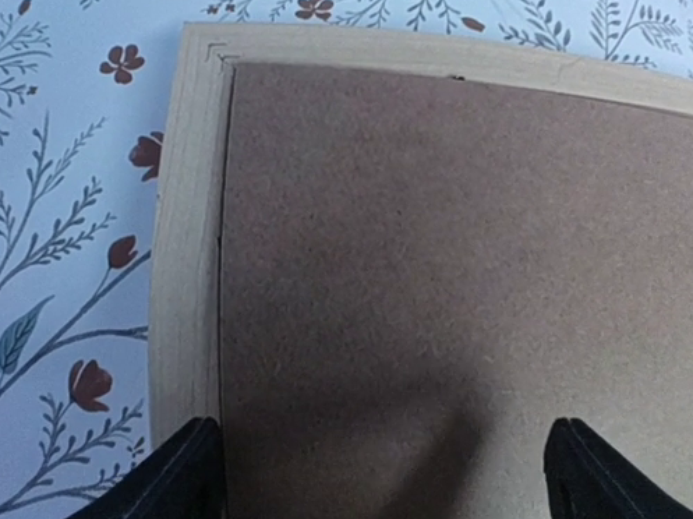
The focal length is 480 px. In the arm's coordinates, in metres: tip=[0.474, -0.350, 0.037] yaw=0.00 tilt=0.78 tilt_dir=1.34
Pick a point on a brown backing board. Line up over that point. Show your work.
Brown backing board: at (465, 265)
Going straight down, the gripper lands at: (368, 432)
Offset right in the image: about 0.027 m
Offset up in the image: about 0.045 m
Image right, in the arm's axes = (cos(yaw), sin(yaw)) = (cos(0.00), sin(0.00)) = (1.000, 0.000)
Image up, in the arm's axes = (-sin(yaw), cos(yaw)) = (0.000, 1.000)
Move = offset right * image right + offset up * image up = 0.027 * (1.000, 0.000) + 0.045 * (0.000, 1.000) = (0.027, 0.045) m
New position = tip + move = (0.474, -0.350) + (0.027, 0.045) = (0.501, -0.305) m
Length of the move = sqrt(0.027^2 + 0.045^2) = 0.052 m
Lined up before moving (within 0.02 m)? 0.052 >= 0.02, so no
